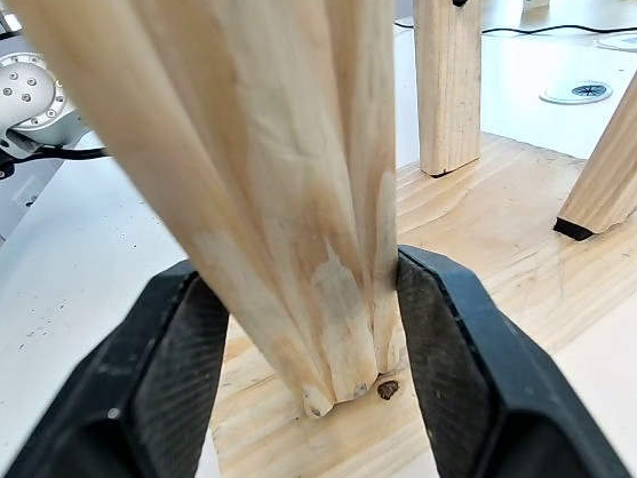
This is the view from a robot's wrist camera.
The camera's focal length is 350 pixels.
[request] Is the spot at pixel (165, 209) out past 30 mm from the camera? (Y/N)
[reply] Y.
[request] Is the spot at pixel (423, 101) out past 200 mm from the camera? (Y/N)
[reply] Y.
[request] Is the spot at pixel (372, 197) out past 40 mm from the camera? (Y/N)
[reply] Y.
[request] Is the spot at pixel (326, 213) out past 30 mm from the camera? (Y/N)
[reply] Y.
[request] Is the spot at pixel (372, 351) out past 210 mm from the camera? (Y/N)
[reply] N.
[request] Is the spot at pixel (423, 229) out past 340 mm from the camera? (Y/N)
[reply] N.
